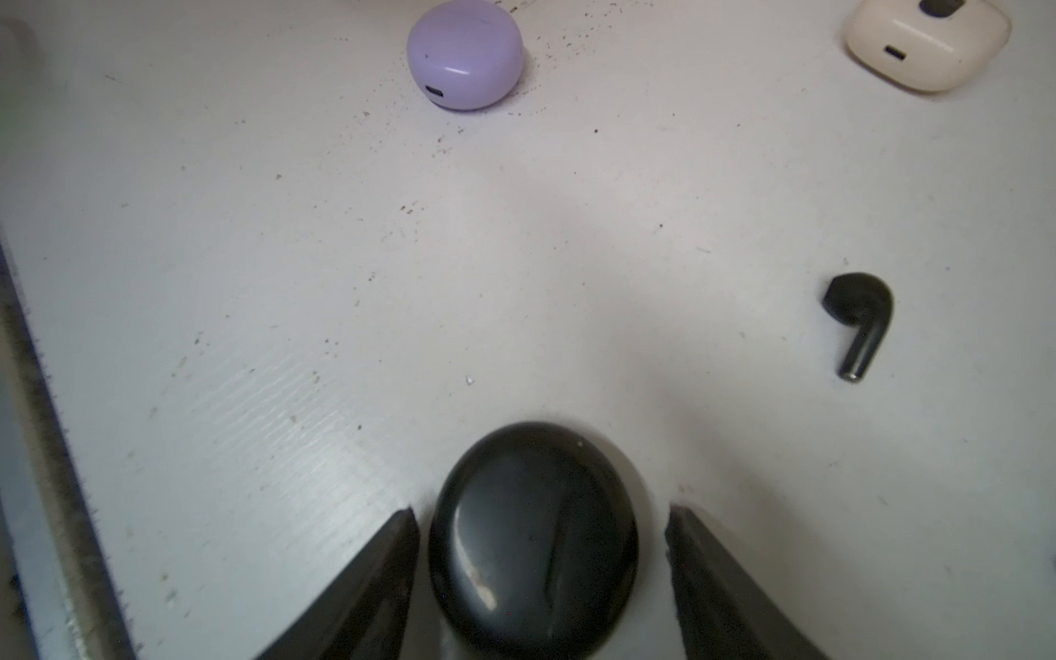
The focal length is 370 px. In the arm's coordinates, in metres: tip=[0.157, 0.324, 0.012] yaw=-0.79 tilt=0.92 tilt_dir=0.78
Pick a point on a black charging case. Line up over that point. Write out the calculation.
Black charging case: pixel (534, 543)
Going straight down, the gripper lands at: (537, 531)
Error right in the image ~ -0.001 m
Error up in the image ~ -0.002 m
Image right, in the arm's axes = (cos(yaw), sin(yaw)) = (cos(-0.79), sin(-0.79)) = (0.704, -0.710)
Image up, in the arm's axes = (-sin(yaw), cos(yaw)) = (0.710, 0.704)
Move = error right * image right + error up * image up = -0.001 * (0.704, -0.710) + (-0.002) * (0.710, 0.704) = (-0.002, -0.001) m
Goal = tip + move = (0.157, 0.324) + (-0.002, -0.001) = (0.155, 0.323) m
Length of the move = sqrt((-0.002)**2 + (-0.001)**2) = 0.002 m
Lined up before the move (within 0.02 m)? 0.002 < 0.02, so yes
